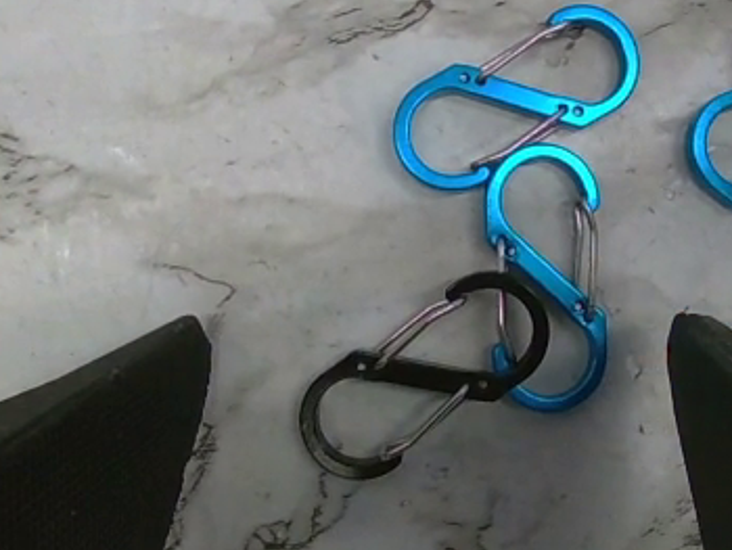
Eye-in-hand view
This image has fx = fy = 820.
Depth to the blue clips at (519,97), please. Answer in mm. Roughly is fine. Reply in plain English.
Close to 152 mm.

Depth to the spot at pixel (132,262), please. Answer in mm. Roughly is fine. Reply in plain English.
Close to 159 mm.

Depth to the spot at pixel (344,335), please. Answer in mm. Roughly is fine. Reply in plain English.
Close to 159 mm.

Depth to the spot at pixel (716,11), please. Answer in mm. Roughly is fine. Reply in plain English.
Close to 157 mm.

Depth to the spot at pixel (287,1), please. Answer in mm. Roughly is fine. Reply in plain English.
Close to 157 mm.

